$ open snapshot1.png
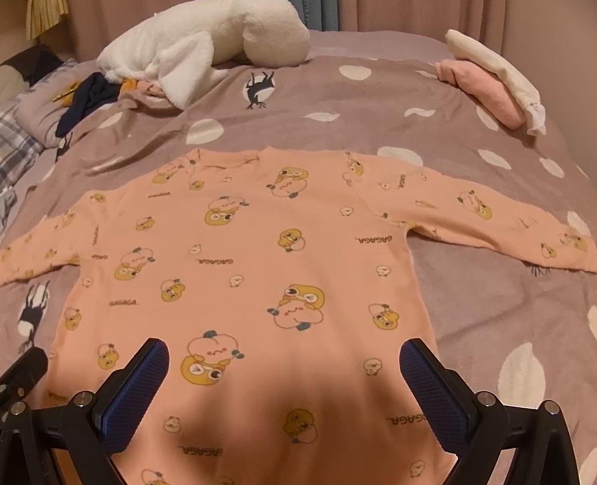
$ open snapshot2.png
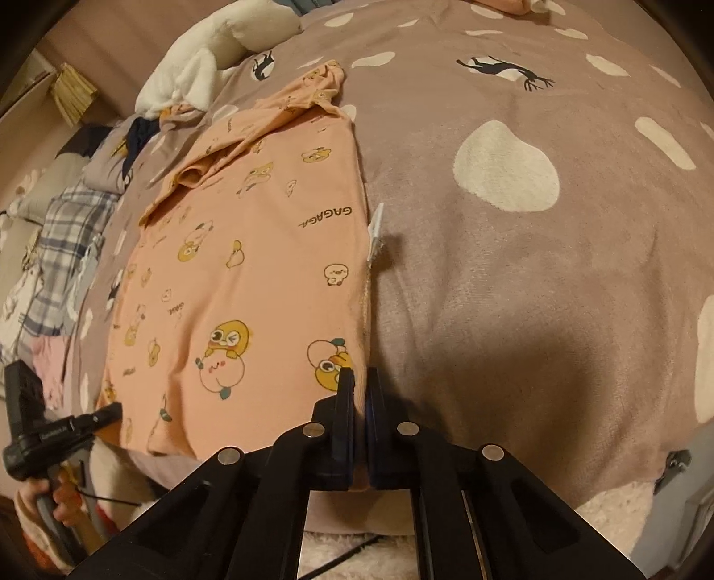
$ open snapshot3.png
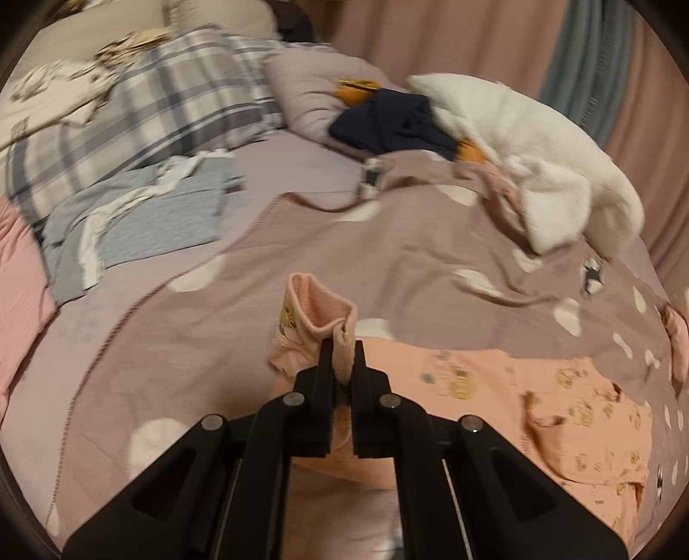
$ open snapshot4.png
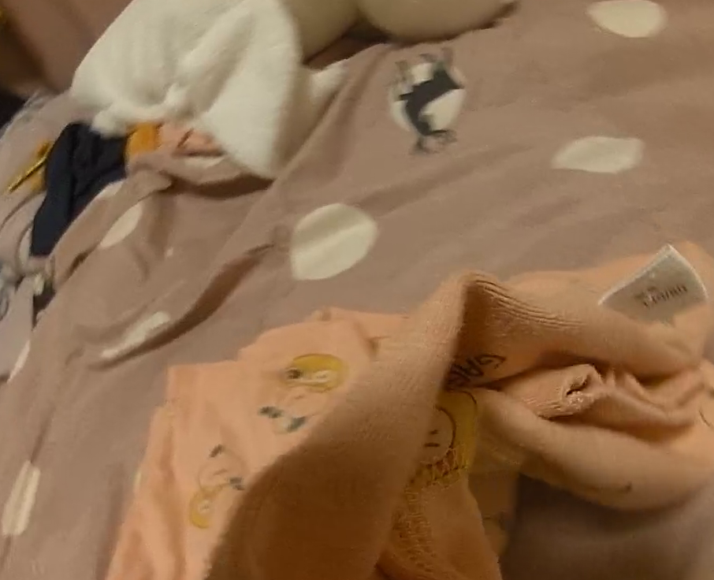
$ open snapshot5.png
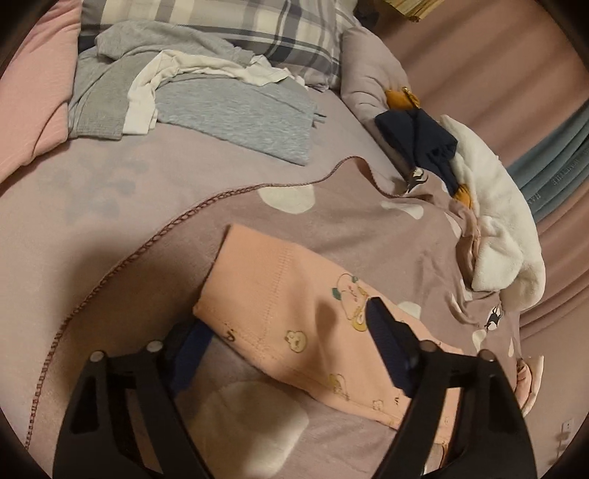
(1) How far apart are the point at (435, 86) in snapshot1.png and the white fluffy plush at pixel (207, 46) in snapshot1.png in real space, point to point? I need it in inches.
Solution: 18.5
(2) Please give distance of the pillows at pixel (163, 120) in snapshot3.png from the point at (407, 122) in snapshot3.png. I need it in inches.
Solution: 16.8
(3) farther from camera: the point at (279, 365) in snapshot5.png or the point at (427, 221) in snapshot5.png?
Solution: point at (427, 221) in snapshot5.png
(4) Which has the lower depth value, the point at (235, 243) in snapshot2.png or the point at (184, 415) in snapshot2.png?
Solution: point at (184, 415) in snapshot2.png
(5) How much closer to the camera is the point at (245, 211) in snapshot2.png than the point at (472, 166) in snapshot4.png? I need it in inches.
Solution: 5.5
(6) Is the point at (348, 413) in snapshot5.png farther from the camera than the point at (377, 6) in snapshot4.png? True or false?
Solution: False.
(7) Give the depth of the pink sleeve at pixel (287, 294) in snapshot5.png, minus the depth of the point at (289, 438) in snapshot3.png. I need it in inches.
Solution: 2.7
